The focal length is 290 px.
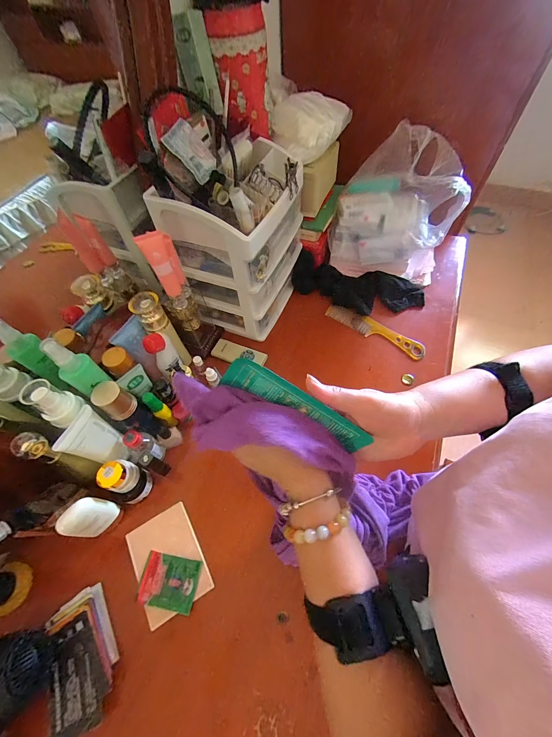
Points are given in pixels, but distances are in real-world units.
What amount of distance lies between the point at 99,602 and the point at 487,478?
471mm

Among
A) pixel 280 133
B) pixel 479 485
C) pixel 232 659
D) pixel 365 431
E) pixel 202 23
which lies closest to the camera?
pixel 479 485

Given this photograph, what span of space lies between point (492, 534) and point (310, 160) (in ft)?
2.016

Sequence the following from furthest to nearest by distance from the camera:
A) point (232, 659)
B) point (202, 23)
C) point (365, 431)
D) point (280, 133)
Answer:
point (280, 133) → point (202, 23) → point (232, 659) → point (365, 431)

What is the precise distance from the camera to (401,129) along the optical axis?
1.706 feet

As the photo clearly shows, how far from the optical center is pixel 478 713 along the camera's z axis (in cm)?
13.8

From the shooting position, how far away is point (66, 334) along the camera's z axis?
44.7 centimetres

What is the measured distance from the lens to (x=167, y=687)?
0.340 metres

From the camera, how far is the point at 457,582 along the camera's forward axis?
17.2 centimetres

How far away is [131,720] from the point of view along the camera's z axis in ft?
1.064

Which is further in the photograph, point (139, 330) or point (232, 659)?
point (139, 330)

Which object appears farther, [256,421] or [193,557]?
[193,557]

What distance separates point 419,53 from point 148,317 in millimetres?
572

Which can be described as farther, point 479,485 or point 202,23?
point 202,23

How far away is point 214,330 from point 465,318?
5.890ft

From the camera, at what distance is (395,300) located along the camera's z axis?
0.616 m

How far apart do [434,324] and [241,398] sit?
1.649 feet

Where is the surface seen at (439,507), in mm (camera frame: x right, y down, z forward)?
(135, 115, 237)

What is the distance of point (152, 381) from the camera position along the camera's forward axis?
471 millimetres

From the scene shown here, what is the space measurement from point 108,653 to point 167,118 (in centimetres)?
71.6

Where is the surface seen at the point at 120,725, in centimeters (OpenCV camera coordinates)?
(-17.3, 39.7, 32.1)

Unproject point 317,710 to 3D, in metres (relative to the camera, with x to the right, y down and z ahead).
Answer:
(0.047, 0.385, 0.324)

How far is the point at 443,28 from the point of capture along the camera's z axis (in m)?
0.390
